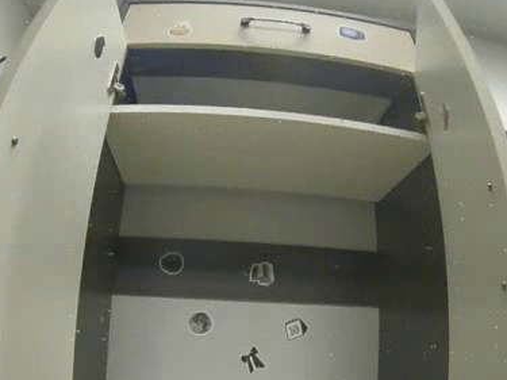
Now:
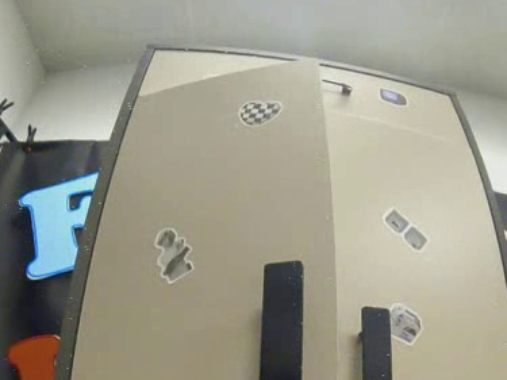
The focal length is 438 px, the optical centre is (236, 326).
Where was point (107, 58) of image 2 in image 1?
hidden
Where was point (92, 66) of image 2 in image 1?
hidden
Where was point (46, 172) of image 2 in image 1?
hidden
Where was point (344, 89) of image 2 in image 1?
[303, 28]
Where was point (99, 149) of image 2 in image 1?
hidden
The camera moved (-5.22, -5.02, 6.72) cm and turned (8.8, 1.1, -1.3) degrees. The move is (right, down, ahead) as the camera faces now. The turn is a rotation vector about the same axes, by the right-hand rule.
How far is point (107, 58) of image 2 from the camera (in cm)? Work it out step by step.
Same point in image 1: hidden, so can't triangulate
Estimated depth ≈ 211.3 cm
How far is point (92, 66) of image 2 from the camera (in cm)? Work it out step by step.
Same point in image 1: hidden, so can't triangulate
Estimated depth ≈ 215.8 cm
